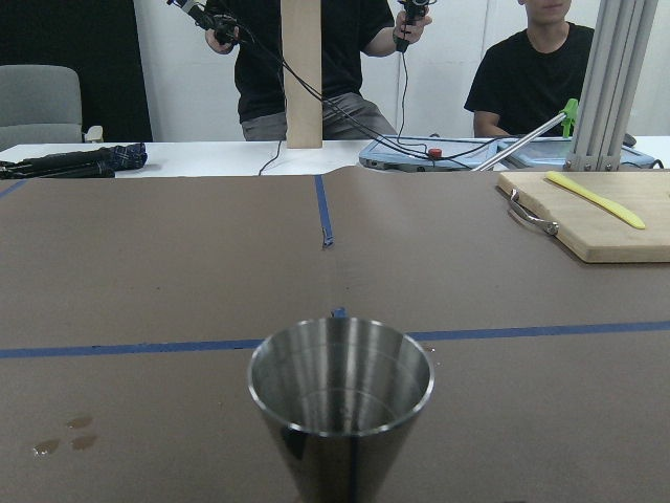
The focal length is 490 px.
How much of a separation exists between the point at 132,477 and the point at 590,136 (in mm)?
680

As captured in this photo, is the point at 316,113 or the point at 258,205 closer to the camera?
the point at 258,205

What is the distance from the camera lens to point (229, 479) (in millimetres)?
235

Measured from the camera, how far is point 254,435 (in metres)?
0.260

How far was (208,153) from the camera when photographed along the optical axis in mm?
1227

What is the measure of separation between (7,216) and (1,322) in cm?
24.6

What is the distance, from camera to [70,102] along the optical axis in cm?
214.8

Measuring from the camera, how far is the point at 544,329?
35.0cm

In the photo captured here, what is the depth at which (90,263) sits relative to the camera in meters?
0.444

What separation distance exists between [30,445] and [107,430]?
0.037 meters

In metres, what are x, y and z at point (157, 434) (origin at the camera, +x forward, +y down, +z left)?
(0.260, 0.096, 0.095)

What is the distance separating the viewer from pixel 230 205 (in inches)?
22.93

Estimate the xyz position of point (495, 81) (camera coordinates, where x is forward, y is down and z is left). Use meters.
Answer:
(1.751, -0.622, -0.576)

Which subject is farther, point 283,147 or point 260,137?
point 260,137

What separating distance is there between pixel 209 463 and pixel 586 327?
0.894 ft

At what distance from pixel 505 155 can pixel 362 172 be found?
1.600 feet

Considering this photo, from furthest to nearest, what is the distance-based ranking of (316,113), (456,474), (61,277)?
(316,113) > (61,277) > (456,474)

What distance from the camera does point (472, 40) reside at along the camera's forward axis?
7.959ft

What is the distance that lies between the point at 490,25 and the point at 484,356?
248.9cm

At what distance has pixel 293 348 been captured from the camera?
5.87 inches

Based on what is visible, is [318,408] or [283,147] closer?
[318,408]

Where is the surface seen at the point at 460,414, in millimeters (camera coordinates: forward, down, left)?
(274, 90, -70)

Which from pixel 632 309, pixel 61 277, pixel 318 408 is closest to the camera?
pixel 318 408
